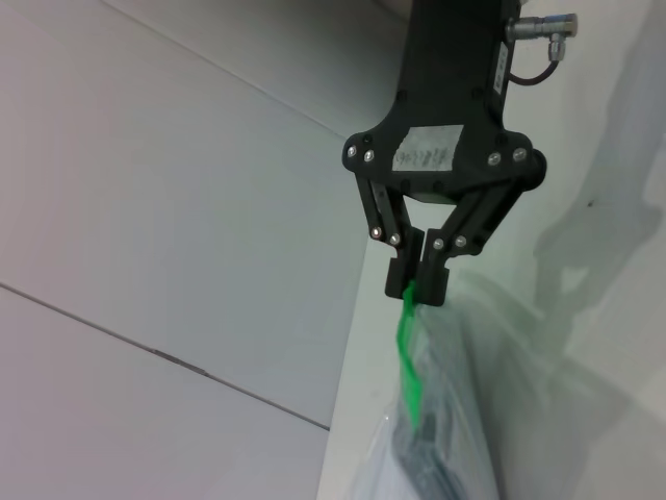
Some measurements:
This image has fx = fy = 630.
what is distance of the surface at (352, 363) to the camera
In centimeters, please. ~58.9 centimeters
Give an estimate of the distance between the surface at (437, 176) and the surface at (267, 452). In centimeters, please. ~34.7 centimeters
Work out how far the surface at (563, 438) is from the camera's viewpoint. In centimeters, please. ~30.6 centimeters
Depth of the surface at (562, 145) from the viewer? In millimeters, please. ~417 millimeters
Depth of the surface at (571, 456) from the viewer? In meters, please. ~0.297 meters
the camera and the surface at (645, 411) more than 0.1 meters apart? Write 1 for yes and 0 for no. 1
